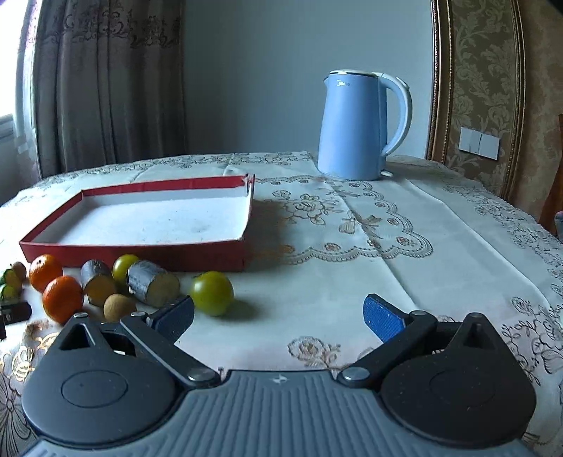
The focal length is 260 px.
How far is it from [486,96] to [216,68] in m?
1.227

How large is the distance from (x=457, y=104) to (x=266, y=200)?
2.758ft

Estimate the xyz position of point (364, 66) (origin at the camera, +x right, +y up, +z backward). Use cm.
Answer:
(37.5, 74.5, -95.2)

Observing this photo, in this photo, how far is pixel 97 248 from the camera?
22.3cm

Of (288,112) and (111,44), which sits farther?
(288,112)

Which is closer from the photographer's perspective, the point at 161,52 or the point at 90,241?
the point at 90,241

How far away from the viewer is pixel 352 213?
363 millimetres

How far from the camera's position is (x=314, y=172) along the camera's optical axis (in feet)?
1.806

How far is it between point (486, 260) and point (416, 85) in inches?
37.71

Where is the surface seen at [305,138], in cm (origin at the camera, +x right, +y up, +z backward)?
(12.1, 45.7, -119.1)

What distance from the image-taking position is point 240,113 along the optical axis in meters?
1.205

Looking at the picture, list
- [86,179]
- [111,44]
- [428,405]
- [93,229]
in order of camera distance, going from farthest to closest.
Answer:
[111,44] → [86,179] → [93,229] → [428,405]

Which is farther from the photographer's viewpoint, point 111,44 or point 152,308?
point 111,44

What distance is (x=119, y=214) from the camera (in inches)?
14.02

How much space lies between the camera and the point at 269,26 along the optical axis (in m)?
0.976

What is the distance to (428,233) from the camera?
32.7cm

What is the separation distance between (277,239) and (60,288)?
0.237 m

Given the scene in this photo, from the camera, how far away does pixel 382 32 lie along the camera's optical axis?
2.743 feet

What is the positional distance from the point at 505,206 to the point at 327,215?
45.4cm

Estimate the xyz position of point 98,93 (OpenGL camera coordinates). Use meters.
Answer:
(-0.727, 0.565, -0.756)

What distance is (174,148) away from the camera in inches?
52.23

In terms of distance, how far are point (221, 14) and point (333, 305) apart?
1461 millimetres

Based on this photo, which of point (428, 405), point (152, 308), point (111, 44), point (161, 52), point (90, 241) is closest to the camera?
point (428, 405)
